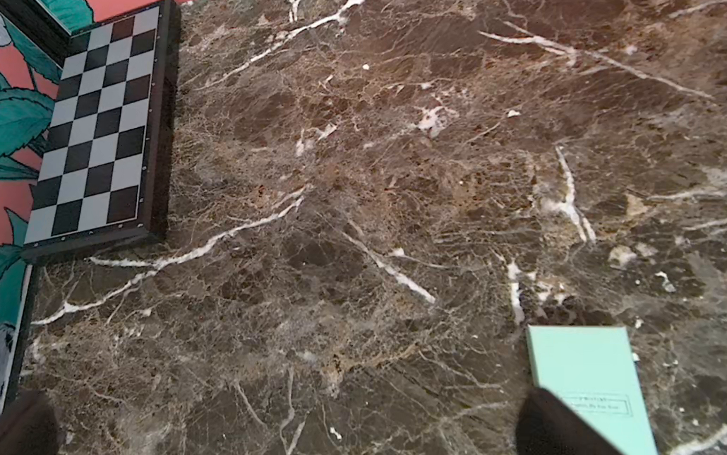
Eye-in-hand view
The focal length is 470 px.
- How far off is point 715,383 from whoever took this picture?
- It's about 0.327 m away.
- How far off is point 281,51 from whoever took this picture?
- It's about 0.479 m away.
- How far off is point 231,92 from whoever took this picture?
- It's about 0.475 m away.
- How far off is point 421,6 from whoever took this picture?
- It's about 0.463 m away.
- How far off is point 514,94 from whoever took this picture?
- It's about 0.411 m away.
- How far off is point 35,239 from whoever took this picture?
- It's about 0.423 m away.
